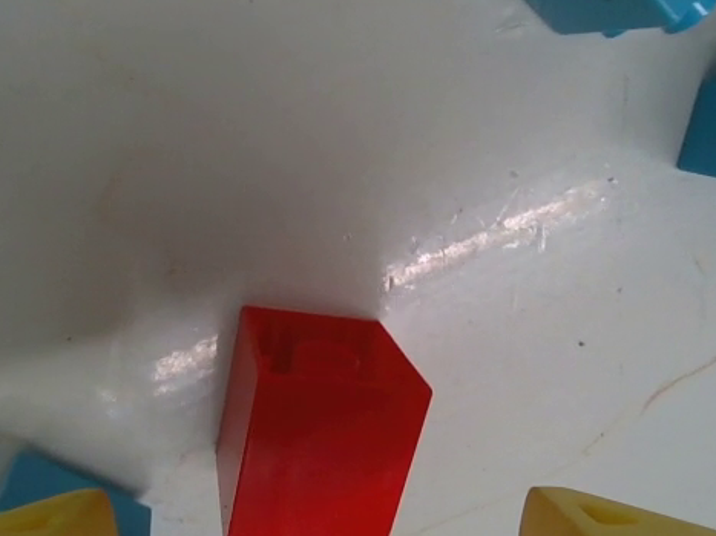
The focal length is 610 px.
Operator: How much distance lies between the loose red brick near (319,435) and pixel (315,51), point to point (cm)?
Robot: 7.0
Operator: Estimate depth: the loose red brick near (319,435). Use cm.
Robot: 10.3
Operator: How far off is pixel (201,369) from whoever took this picture (cm)?
Robot: 12.8
Operator: Where along the depth axis is pixel (629,469), counting from the camera (cm)?
Robot: 17.1
Operator: Let me know whether pixel (315,51) is farther from the camera than 5 cm. True or false?
Robot: True.
